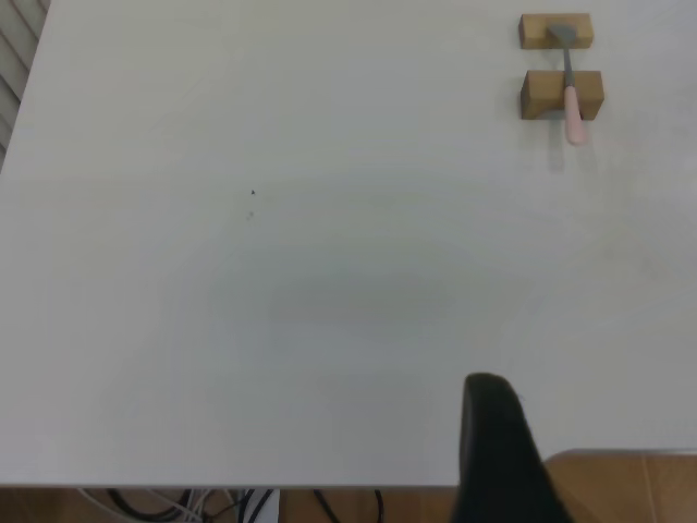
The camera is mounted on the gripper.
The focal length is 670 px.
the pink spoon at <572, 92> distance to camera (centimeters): 54
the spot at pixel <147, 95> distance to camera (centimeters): 60
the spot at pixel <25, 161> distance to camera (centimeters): 57
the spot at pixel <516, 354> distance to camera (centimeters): 49
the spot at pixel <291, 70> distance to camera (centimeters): 61
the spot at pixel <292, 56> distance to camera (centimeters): 61
